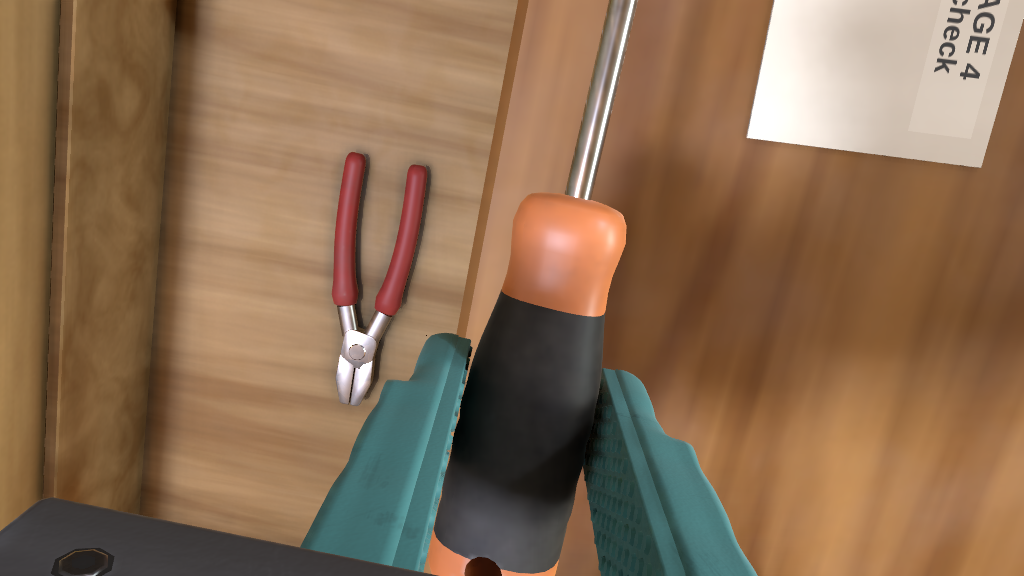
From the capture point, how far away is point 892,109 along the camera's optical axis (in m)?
0.262

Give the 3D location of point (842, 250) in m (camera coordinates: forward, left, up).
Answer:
(0.276, -0.130, 0.015)

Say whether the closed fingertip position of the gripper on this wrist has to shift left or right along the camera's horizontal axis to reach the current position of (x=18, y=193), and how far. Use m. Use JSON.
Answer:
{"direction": "left", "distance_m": 0.246}

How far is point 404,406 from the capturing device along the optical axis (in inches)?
5.20

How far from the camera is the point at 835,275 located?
0.279m

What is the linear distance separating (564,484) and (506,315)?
4.1 centimetres

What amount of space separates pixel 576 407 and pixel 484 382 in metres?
0.021

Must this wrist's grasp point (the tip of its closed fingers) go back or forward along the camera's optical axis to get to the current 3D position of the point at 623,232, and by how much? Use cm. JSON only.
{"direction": "back", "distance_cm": 2.8}

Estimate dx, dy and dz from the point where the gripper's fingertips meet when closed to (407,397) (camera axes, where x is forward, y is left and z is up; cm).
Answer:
(-4.8, 2.4, 0.7)

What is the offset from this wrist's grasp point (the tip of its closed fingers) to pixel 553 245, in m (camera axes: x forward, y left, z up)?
(-0.032, -0.005, 0.037)

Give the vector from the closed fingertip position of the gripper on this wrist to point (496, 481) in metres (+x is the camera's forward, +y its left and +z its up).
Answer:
(-0.024, 0.007, -0.016)

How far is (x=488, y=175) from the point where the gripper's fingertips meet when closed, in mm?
116

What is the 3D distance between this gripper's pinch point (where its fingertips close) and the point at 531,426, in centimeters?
2.8

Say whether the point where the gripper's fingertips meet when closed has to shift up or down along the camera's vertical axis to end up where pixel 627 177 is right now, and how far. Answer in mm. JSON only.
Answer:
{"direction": "up", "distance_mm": 70}

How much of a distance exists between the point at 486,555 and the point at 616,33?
12.0cm

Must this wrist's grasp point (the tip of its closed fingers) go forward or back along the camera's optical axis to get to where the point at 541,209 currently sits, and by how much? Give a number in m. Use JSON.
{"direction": "back", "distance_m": 0.031}

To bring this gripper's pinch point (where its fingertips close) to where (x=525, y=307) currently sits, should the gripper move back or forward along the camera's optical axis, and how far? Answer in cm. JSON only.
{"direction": "back", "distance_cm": 2.8}

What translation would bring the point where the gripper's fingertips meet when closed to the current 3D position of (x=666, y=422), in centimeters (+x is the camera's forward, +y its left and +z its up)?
(11.1, -6.1, -2.9)

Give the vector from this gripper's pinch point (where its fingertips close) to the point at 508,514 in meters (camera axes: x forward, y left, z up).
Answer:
(-0.024, 0.005, -0.024)

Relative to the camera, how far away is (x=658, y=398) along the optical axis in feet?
0.959
